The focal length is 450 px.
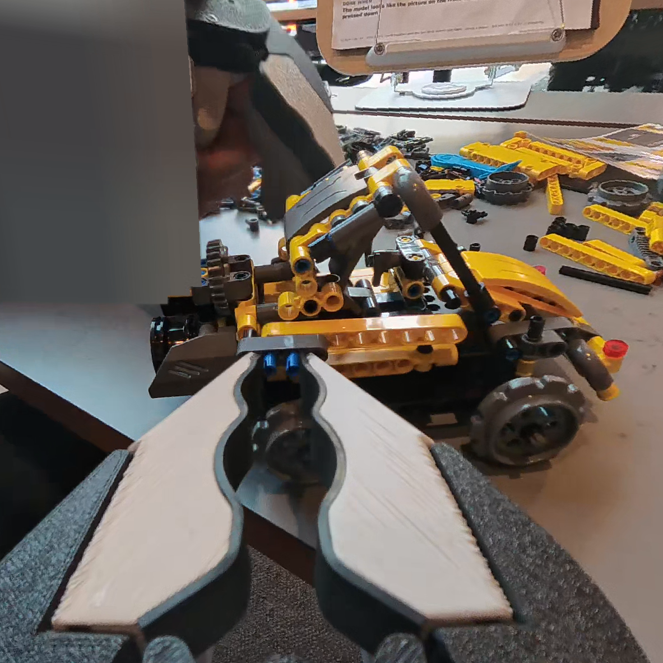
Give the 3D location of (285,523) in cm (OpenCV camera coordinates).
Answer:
(-1.7, 7.1, 15.6)

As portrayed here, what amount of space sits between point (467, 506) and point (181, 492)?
52 millimetres

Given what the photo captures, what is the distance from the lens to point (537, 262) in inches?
12.46

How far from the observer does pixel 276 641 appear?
69.7 cm

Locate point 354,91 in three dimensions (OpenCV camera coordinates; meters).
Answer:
(0.031, -0.385, 0.831)

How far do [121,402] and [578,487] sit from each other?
0.661 feet

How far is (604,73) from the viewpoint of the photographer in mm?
1720

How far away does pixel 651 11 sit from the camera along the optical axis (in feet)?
5.097

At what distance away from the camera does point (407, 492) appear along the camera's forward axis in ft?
0.271

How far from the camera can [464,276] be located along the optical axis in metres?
0.166

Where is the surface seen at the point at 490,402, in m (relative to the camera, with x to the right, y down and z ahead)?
(0.054, 0.026, 0.159)

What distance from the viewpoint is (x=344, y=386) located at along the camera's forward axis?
0.117m

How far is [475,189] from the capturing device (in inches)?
16.08

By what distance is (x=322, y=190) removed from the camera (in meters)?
0.181
